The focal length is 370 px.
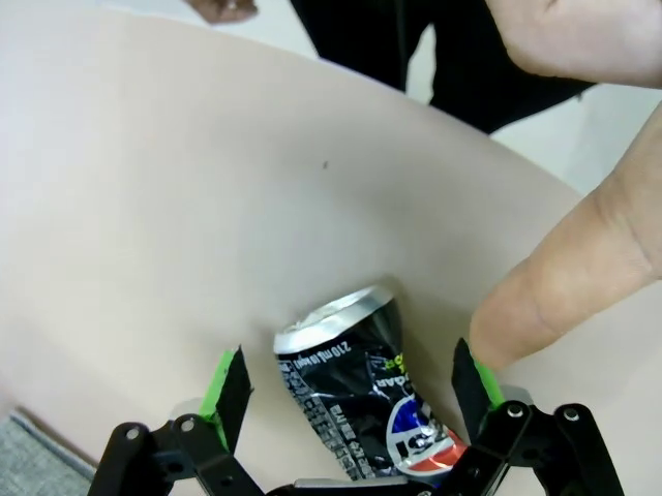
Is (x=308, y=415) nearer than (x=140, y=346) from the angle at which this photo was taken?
Yes

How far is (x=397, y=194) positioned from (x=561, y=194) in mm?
79

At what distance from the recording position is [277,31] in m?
0.163

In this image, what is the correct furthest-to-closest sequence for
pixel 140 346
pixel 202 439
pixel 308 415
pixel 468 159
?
1. pixel 140 346
2. pixel 468 159
3. pixel 308 415
4. pixel 202 439

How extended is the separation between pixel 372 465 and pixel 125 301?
14.4 centimetres

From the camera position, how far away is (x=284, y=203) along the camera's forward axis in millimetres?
167

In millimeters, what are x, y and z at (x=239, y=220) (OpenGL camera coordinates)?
(-41, 17, -170)

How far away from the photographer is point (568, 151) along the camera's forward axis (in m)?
0.166

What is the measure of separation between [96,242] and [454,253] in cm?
18.1

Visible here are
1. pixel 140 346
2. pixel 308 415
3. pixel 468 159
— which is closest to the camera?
pixel 308 415

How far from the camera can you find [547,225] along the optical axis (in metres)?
0.156

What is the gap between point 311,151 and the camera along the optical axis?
16.4cm

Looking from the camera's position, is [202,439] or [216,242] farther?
[216,242]

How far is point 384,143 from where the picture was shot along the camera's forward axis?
0.529ft

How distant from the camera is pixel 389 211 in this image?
163 mm

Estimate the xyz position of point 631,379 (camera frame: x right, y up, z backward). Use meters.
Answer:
(0.167, -0.068, -0.155)

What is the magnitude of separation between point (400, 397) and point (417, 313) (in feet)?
0.160

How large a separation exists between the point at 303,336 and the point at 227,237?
0.067m

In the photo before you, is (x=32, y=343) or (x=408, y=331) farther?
(x=32, y=343)

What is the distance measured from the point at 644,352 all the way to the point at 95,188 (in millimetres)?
315

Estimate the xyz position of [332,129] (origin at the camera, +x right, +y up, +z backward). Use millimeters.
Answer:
(1, 57, -163)

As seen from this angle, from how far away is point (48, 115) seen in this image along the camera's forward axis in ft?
0.585

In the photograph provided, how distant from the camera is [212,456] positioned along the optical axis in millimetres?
84
